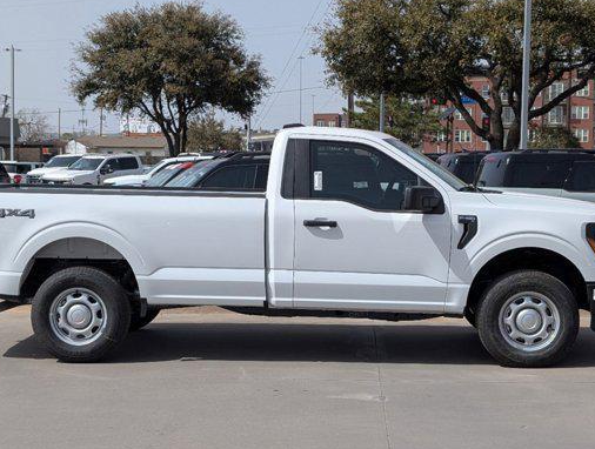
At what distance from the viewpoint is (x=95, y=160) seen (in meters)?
33.7

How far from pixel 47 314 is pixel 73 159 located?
30.5m

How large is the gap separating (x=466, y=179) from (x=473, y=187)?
1285cm

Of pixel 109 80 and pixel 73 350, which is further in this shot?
pixel 109 80

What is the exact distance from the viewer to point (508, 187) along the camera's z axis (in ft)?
53.2

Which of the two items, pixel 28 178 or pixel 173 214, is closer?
pixel 173 214

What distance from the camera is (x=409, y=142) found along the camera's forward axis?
65.2m

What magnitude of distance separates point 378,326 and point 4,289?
13.5 ft

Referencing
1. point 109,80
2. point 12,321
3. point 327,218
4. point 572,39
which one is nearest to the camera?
point 327,218

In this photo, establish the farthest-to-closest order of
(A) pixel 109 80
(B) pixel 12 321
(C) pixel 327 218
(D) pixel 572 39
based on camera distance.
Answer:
(A) pixel 109 80 → (D) pixel 572 39 → (B) pixel 12 321 → (C) pixel 327 218

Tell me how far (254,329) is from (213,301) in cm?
204

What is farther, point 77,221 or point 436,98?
point 436,98

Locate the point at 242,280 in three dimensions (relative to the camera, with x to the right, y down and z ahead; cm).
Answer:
(-47, 48, 825)

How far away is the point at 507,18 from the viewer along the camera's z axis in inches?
1151

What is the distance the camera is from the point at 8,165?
40860 mm

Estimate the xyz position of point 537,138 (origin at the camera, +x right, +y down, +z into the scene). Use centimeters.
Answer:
(1534, -552, 6162)

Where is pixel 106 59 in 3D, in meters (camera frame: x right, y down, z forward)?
(-8.91, -7.70, 44.66)

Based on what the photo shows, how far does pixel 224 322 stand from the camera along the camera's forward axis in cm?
1062

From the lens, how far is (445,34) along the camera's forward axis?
30.3 m

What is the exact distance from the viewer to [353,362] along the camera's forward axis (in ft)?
28.5

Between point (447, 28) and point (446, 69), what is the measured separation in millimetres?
1278

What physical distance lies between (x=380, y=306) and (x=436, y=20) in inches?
913

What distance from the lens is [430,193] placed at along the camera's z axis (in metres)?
8.10
